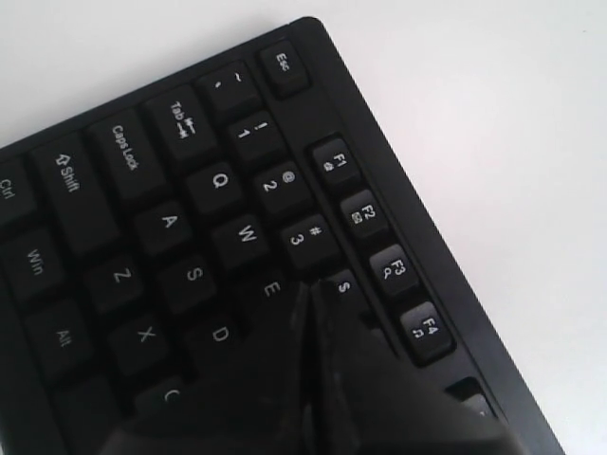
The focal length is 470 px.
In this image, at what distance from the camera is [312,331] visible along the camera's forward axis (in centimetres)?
10.0

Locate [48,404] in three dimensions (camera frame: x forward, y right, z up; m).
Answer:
(0.135, -0.073, -0.056)

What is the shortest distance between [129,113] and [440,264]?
10.9 cm

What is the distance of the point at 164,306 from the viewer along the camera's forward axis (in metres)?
0.14

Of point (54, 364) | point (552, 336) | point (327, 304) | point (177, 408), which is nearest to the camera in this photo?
point (177, 408)

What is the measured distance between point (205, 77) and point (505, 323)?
0.13 m

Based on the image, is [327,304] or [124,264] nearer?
[327,304]

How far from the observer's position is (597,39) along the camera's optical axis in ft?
0.61

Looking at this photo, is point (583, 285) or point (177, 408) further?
point (583, 285)

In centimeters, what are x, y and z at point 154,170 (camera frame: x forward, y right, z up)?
(14.6, -4.6, 1.2)

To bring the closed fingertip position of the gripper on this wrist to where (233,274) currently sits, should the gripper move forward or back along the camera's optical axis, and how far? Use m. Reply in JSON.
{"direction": "forward", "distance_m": 0.020}

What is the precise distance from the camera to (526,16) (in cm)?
18.8

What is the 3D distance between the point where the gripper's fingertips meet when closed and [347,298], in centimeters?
2.3

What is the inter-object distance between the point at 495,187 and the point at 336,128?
0.07 metres

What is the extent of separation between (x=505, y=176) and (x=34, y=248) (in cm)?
15.9

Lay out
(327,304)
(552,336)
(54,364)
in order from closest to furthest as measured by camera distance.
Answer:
(327,304) < (54,364) < (552,336)

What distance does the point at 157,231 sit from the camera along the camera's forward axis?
14.2cm

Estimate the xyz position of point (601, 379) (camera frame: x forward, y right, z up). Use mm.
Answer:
(159, 101, -58)

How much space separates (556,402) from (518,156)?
0.09 meters

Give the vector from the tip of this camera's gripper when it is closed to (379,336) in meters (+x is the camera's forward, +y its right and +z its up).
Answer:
(0.016, 0.021, -0.003)

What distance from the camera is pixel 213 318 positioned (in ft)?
0.45

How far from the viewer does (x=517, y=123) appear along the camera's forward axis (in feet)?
0.58

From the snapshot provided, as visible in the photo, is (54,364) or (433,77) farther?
(433,77)

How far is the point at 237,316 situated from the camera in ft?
0.45

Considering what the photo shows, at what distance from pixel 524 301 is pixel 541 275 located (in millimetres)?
11

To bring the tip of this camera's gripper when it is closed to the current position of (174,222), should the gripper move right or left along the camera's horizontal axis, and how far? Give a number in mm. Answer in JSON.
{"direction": "left", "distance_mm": 41}

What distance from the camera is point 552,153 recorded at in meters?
0.18
